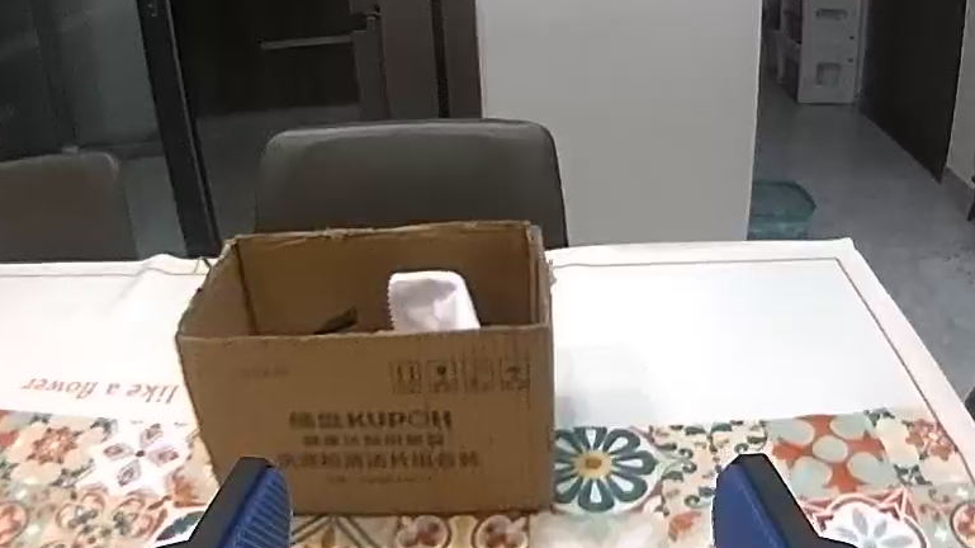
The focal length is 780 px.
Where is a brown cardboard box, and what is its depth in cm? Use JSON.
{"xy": [368, 388], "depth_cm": 45.6}
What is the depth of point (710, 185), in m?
1.68
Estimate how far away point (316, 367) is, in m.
0.45
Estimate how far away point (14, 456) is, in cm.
56.7
